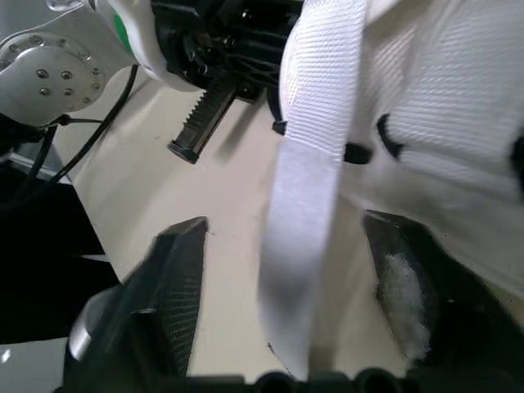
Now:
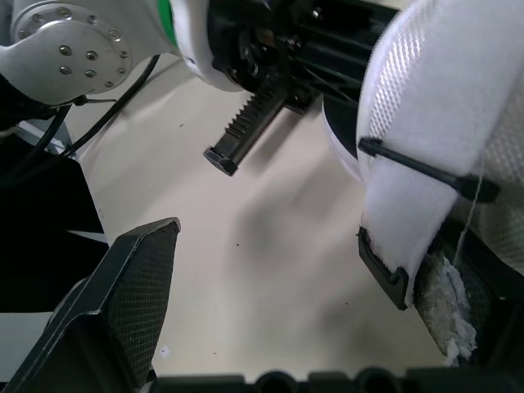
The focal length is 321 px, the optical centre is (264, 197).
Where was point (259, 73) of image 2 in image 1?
[209, 72]
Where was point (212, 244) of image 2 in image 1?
hidden
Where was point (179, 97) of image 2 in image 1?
[157, 107]
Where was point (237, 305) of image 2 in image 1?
[220, 278]
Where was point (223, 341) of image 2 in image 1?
[211, 310]
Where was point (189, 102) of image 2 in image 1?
[166, 110]
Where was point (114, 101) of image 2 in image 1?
[102, 120]
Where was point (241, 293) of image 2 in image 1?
[223, 267]
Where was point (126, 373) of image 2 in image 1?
on the gripper
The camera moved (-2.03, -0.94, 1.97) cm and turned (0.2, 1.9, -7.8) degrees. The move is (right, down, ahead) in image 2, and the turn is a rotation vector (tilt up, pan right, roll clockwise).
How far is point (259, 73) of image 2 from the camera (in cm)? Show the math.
In image 1: (209, 72)
Lens distortion: small
Without the rotation = (209, 72) rotated by (-0.2, -1.9, 7.8) degrees = (216, 66)
Disparity in x = 216 − 259 = -43 px
Pixels from centre = 216 − 264 = -48 px
Depth = (focal length × move right − pixels from centre × move ahead) / disparity = (321 × (-2.03) − (-48) × 1.97) / (-43) = (-651.63 − (-94.56)) / (-43) = -557.07 / (-43) = 13.0 cm
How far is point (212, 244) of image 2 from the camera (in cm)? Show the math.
In image 1: hidden, so can't triangulate
Depth ≈ 15.6 cm
